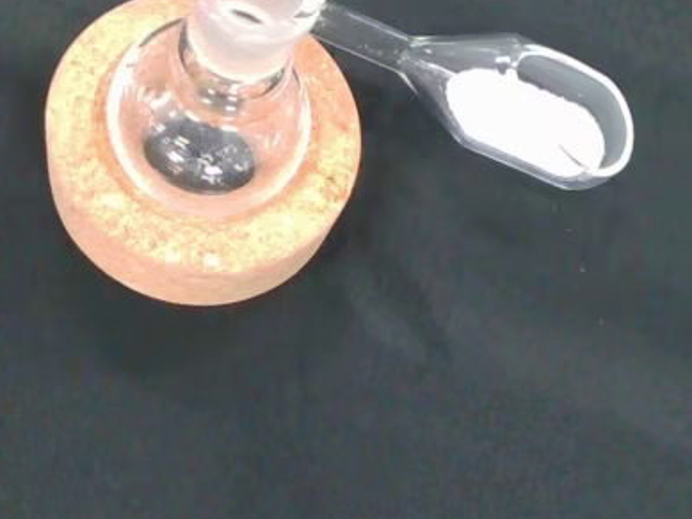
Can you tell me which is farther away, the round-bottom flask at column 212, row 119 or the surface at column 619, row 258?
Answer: the surface at column 619, row 258
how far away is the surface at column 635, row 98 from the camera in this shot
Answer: roughly 34.1 centimetres
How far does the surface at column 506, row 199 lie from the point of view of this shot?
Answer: roughly 31.7 centimetres
